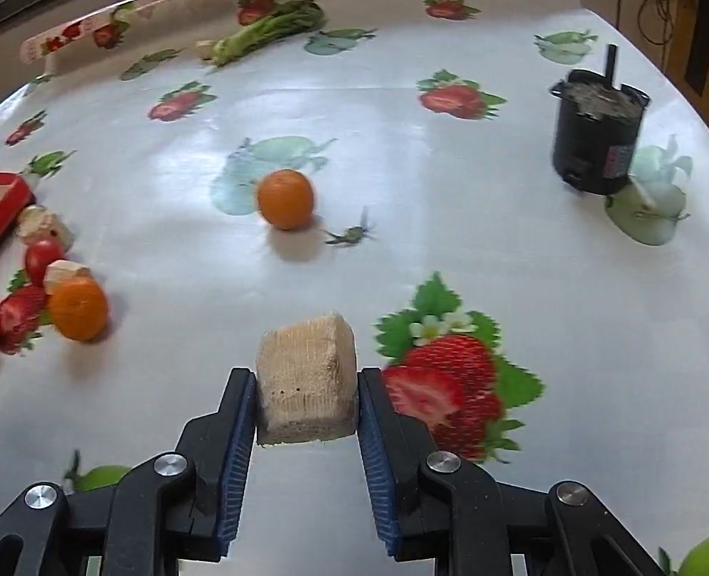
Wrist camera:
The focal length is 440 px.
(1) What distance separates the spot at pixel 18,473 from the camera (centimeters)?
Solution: Approximately 16.1 cm.
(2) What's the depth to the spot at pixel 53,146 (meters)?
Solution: Roughly 0.378 m from the viewpoint.
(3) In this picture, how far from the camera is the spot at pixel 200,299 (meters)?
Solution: 0.226 m or so.
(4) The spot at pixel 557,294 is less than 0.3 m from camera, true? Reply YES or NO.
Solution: YES
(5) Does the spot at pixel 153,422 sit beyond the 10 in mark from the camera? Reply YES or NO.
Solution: NO
